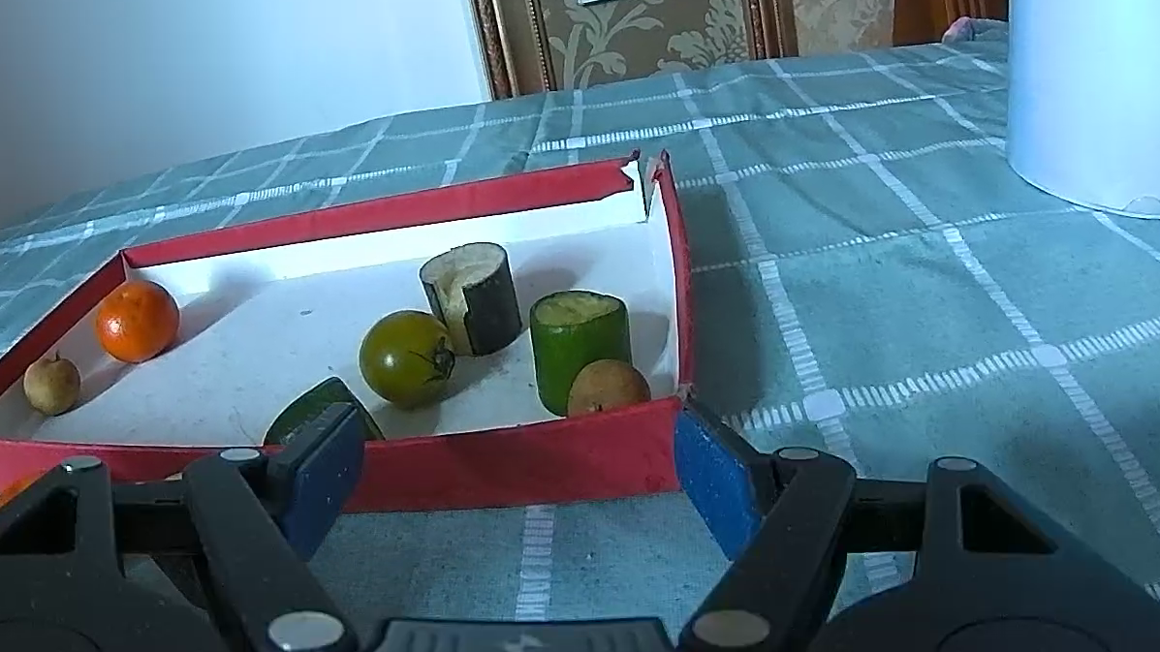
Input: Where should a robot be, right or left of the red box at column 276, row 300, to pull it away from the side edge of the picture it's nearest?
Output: right
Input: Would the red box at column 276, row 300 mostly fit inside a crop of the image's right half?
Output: no
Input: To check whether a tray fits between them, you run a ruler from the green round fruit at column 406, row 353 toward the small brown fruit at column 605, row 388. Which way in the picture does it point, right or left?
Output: right
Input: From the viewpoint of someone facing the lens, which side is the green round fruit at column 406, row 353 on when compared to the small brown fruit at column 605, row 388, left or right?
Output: right
